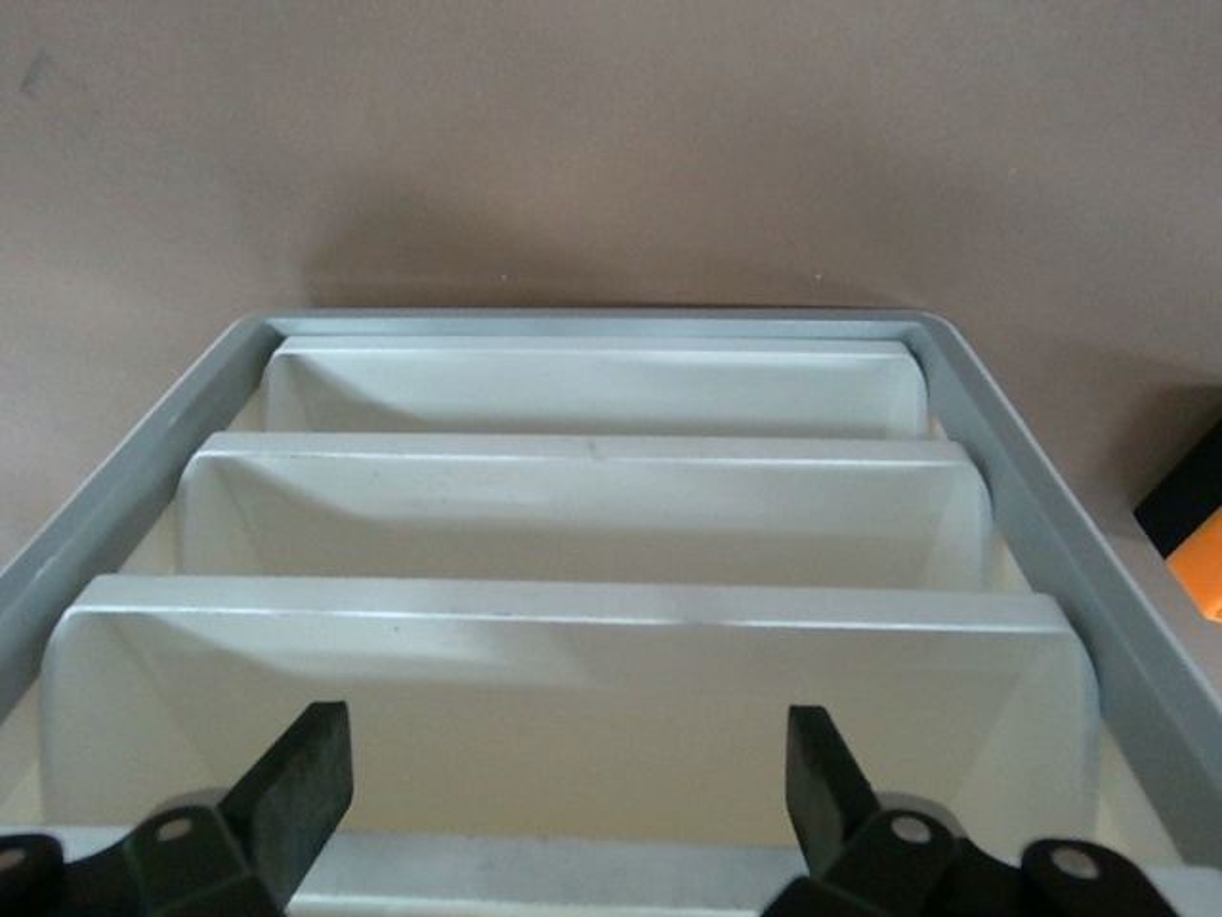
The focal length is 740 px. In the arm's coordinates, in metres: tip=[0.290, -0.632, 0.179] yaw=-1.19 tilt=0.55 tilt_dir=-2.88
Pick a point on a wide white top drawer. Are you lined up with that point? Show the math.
Wide white top drawer: at (573, 870)
Spot straight below the gripper: (582, 650)
Offset right in the picture ≈ 0.004 m
Offset up in the picture ≈ 0.007 m (measured parallel to the ground, though from here the point appears below the landing spot)
Picture right, in the arm's axes = (cos(yaw), sin(yaw)) = (cos(-1.19), sin(-1.19)) = (0.372, -0.928)
Picture up, in the arm's axes = (-sin(yaw), cos(yaw)) = (0.928, 0.372)
Move = offset right × picture right + offset up × picture up = 0.004 × (0.372, -0.928) + 0.007 × (0.928, 0.372) = (0.008, -0.001) m
New position = tip + move = (0.290, -0.632) + (0.008, -0.001) = (0.298, -0.633) m
Distance to move = √(0.008² + (-0.001)²) = 0.008 m
Lined up (within 0.02 m)? 0.008 < 0.02, so yes
